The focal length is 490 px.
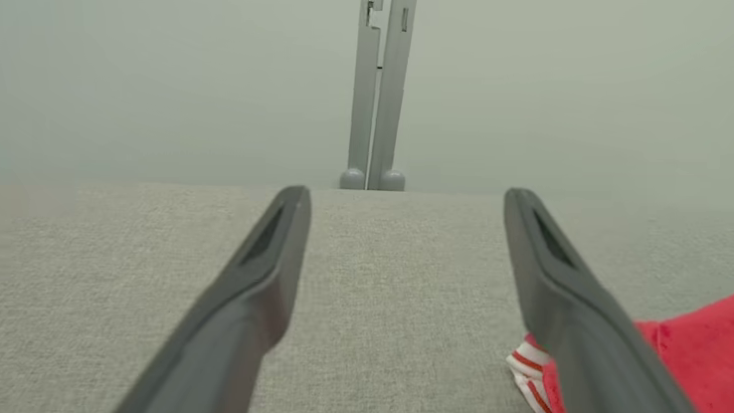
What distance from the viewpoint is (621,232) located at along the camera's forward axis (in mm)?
438

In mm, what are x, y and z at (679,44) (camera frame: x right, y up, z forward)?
(520, 269, 763)

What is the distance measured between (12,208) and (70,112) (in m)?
0.375

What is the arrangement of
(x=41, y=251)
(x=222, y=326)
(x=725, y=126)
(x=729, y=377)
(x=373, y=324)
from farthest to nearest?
(x=725, y=126), (x=41, y=251), (x=373, y=324), (x=729, y=377), (x=222, y=326)

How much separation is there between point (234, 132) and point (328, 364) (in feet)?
1.809

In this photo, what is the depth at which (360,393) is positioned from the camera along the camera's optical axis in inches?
10.14

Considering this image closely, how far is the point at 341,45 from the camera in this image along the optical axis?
0.709 meters

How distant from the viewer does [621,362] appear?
6.9cm

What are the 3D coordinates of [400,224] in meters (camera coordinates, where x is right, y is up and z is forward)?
(0.028, -0.015, 0.413)

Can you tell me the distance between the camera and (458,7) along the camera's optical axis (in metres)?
0.697

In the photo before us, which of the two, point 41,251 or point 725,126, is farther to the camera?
point 725,126

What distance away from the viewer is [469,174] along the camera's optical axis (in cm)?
84.0

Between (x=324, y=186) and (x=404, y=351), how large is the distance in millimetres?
554

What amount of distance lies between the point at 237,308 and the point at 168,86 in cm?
70.9

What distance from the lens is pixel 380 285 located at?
334mm

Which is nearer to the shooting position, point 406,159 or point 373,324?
point 373,324

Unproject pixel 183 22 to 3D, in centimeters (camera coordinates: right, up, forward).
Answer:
(-25.2, 25.4, 66.5)

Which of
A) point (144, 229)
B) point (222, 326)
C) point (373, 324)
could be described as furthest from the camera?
point (144, 229)

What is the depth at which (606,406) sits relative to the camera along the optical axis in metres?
0.066

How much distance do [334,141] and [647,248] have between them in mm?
493

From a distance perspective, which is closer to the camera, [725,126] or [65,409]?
[65,409]

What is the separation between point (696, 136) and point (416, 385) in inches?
33.87

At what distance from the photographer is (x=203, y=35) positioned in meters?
0.677
